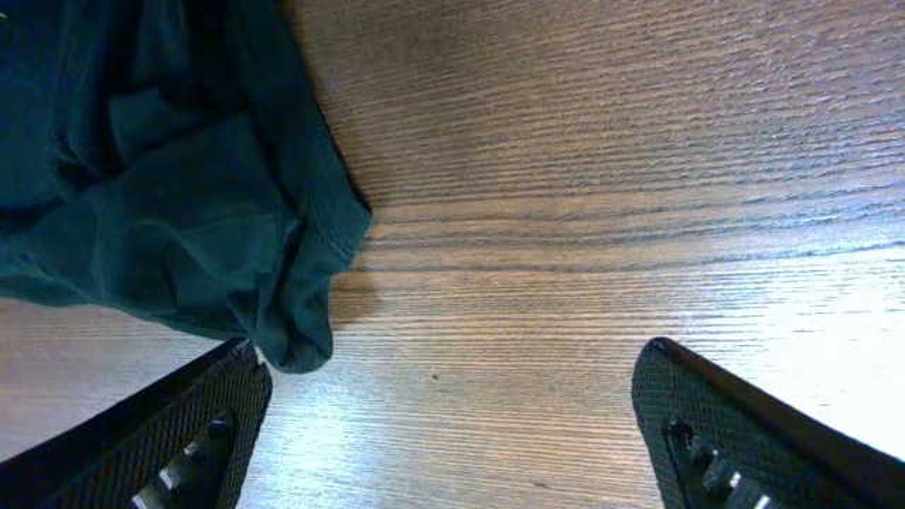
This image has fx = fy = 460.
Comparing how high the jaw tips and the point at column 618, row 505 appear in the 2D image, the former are higher.
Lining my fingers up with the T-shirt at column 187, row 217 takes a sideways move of 10 cm to the left.
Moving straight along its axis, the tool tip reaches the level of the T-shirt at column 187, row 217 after 9 cm.
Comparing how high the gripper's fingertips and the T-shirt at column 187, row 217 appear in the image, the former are lower.
